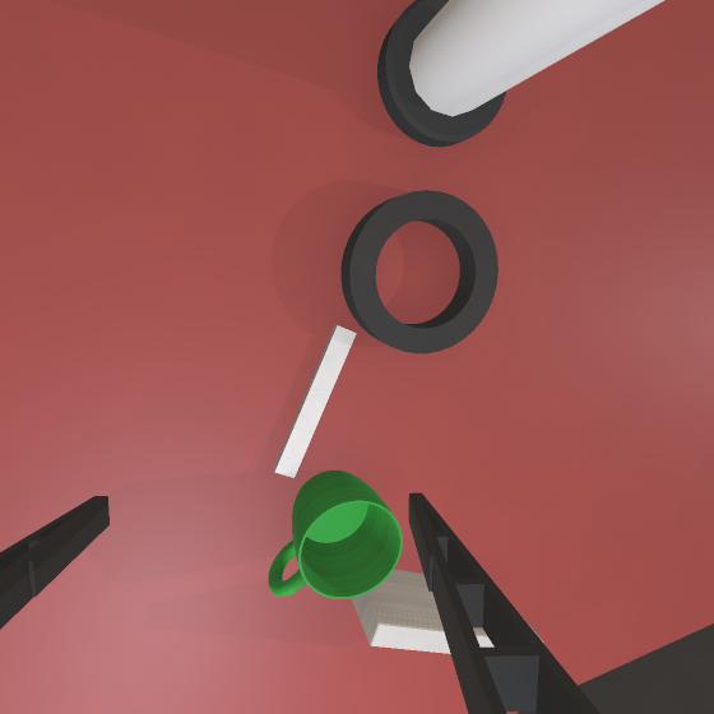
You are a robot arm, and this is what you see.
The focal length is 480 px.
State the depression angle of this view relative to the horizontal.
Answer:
about 70°
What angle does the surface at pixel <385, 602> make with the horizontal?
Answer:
about 90°
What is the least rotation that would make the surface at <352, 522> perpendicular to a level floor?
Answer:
about 89°
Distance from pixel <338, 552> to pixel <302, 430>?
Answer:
about 102 mm
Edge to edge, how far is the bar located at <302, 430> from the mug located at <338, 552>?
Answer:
about 10 mm
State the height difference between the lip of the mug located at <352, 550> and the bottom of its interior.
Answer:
about 57 mm
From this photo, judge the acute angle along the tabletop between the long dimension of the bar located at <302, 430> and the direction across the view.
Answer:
about 66°
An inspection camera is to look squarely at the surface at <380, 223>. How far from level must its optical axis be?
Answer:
about 90°
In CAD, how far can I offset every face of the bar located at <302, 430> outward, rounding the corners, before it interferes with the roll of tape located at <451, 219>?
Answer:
about 6 mm
